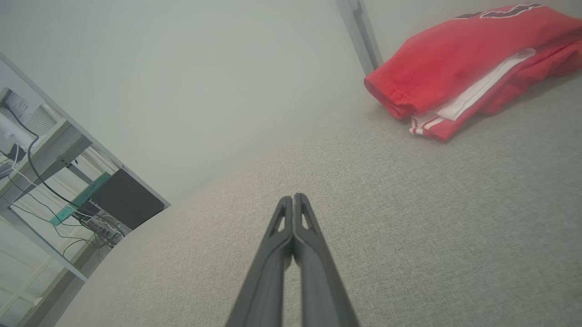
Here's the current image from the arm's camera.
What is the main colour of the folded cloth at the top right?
The folded cloth is mainly red.
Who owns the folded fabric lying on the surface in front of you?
I can't tell from the photo.
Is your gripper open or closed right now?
My gripper is closed, with its fingertips together.
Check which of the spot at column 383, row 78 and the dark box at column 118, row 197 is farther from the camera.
When the spot at column 383, row 78 and the dark box at column 118, row 197 are compared by camera distance, the farther is the dark box at column 118, row 197.
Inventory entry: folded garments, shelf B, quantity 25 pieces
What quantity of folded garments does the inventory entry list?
25 pieces
